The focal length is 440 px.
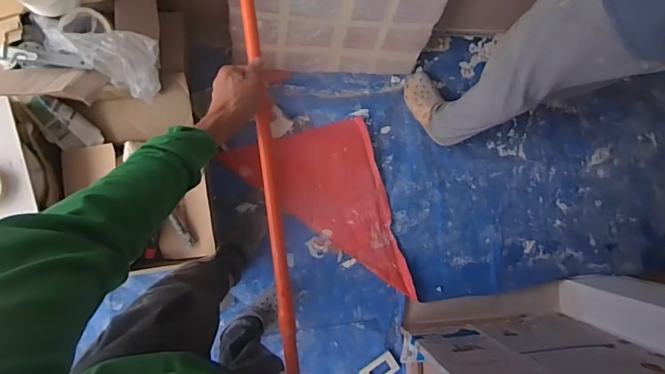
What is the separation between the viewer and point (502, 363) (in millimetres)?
1133

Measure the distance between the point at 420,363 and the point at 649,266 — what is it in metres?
1.00

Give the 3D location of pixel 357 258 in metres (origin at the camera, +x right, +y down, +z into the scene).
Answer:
(0.085, 0.236, 1.506)

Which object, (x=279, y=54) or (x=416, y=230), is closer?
(x=279, y=54)

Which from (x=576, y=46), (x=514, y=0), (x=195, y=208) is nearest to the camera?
(x=576, y=46)

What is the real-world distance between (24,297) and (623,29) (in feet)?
3.10

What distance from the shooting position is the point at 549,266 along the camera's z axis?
5.308ft

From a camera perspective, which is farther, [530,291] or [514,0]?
[530,291]

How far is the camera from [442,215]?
1.55 meters

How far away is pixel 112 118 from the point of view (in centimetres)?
116.3

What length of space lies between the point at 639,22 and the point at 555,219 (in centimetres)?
101.7

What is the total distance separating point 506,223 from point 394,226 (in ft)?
1.38

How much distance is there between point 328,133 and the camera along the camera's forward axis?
1.48m

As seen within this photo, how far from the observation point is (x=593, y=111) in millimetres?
1654

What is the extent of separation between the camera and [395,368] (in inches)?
59.08

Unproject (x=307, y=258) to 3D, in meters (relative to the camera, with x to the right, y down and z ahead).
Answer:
(-0.079, 0.232, 1.480)

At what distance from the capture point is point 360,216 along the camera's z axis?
150.2cm

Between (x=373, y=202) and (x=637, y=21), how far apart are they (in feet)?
2.99

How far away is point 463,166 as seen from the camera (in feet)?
5.16

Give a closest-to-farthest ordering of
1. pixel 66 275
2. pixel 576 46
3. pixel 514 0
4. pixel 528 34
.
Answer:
1. pixel 66 275
2. pixel 576 46
3. pixel 528 34
4. pixel 514 0

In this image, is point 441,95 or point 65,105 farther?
point 441,95

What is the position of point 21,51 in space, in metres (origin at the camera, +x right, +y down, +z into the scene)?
(-0.567, -0.248, 0.804)

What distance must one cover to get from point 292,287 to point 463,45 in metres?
1.04
